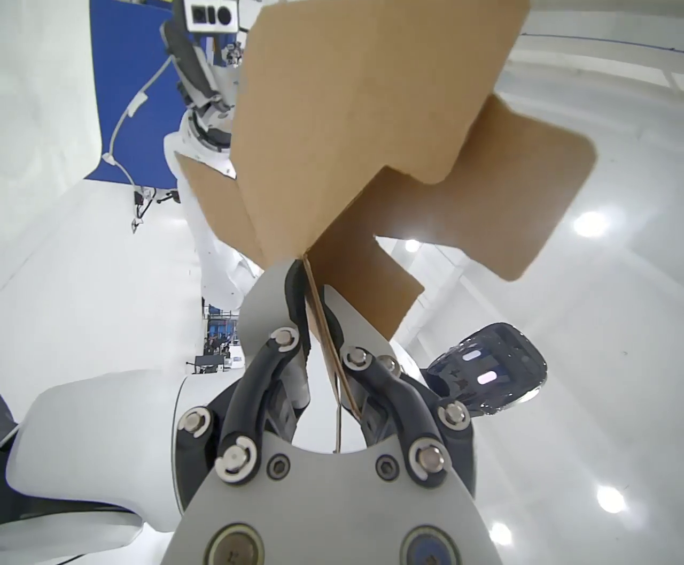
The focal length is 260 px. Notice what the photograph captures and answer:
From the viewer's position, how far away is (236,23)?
27.0 cm

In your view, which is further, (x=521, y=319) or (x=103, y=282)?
(x=521, y=319)

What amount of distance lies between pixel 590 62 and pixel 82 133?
5677 mm

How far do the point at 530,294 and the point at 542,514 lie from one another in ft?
10.848

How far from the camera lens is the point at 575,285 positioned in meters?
3.532

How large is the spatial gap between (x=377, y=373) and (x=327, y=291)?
1.90 inches

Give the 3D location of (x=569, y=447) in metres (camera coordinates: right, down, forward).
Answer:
(3.301, 2.193, 3.274)

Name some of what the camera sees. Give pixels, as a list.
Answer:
- carton (363, 106)

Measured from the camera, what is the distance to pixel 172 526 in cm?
30.4

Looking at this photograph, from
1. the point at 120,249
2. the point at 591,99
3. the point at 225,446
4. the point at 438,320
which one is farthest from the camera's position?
the point at 438,320

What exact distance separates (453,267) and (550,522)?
428.6cm

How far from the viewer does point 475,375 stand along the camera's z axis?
1.669 feet

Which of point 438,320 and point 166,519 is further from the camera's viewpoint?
point 438,320

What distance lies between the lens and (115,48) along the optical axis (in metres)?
0.717

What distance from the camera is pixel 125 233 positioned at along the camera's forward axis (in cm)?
229.9

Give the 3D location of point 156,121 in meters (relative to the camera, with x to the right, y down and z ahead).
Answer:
(-0.642, -0.609, 0.880)

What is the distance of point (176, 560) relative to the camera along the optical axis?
0.044m

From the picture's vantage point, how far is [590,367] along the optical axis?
323.2 centimetres
